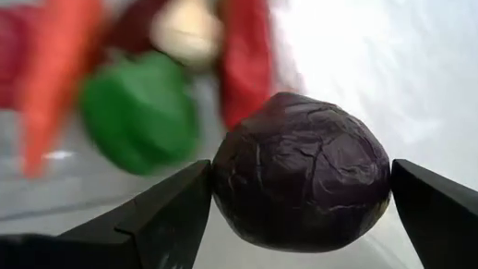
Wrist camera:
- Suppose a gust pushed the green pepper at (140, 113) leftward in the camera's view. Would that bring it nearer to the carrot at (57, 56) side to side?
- yes
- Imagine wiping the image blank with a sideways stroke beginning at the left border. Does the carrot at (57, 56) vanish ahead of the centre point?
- yes
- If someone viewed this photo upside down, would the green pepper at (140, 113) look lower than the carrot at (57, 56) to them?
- no
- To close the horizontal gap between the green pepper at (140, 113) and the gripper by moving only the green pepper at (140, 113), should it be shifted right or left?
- right
